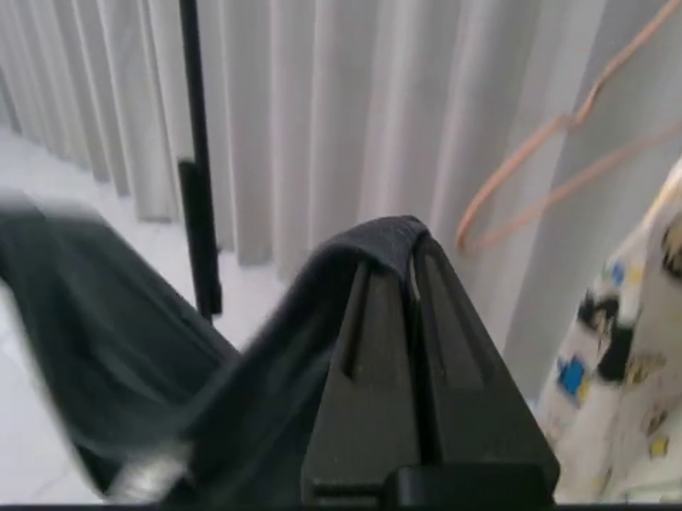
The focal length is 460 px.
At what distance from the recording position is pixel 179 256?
1.790 meters

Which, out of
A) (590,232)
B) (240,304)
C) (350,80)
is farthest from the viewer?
(240,304)

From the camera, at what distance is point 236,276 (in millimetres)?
1721

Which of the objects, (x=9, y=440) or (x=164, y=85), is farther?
(x=164, y=85)

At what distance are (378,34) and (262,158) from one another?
0.615 meters

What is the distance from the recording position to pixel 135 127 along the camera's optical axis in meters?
1.843

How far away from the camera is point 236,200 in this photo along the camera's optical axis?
165.9 centimetres

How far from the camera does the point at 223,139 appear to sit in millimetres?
1595

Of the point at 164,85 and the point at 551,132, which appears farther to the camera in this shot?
the point at 164,85

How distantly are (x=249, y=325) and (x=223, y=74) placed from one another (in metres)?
0.801

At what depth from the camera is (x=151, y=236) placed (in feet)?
6.228

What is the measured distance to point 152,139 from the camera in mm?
1844

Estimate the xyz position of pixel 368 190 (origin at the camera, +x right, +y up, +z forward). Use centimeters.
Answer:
(8.1, 19.0, 134.6)

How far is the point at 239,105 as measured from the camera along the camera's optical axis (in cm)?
148.6

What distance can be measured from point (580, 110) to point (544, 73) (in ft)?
0.346

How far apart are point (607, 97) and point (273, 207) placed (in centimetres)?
108.0

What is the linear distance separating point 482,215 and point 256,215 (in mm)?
859

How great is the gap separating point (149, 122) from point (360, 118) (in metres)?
0.975

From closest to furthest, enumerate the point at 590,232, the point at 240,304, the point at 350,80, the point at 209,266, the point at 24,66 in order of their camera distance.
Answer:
1. the point at 209,266
2. the point at 590,232
3. the point at 350,80
4. the point at 240,304
5. the point at 24,66

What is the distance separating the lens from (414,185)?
122.8 centimetres

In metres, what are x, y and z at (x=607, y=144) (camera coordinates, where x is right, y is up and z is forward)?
(0.535, 0.225, 0.900)

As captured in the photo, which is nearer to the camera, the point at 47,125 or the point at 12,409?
the point at 12,409

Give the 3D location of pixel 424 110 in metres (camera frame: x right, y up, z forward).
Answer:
(0.204, 0.358, 1.123)
